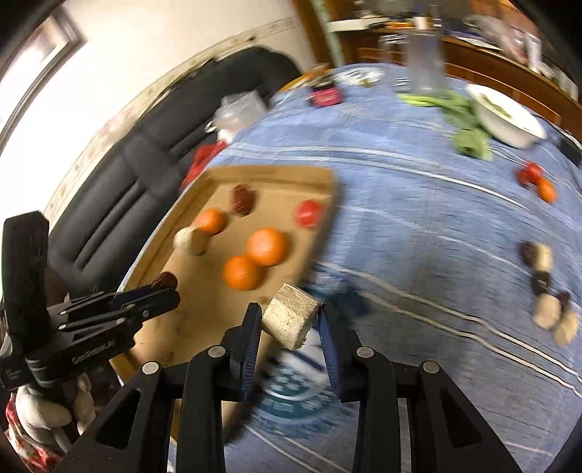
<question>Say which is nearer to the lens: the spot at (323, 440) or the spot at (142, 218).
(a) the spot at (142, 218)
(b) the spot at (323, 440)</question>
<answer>(b) the spot at (323, 440)</answer>
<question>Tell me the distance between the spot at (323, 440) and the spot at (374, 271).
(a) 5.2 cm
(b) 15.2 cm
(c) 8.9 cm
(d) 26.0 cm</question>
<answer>(b) 15.2 cm</answer>
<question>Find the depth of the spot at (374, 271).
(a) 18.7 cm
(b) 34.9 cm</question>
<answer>(a) 18.7 cm</answer>
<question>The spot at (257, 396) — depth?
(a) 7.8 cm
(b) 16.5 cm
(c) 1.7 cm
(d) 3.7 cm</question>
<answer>(b) 16.5 cm</answer>
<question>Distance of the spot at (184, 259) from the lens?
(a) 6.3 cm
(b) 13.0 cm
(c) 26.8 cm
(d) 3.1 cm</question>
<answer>(c) 26.8 cm</answer>
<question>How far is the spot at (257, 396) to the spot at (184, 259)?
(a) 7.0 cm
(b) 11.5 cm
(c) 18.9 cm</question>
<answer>(c) 18.9 cm</answer>
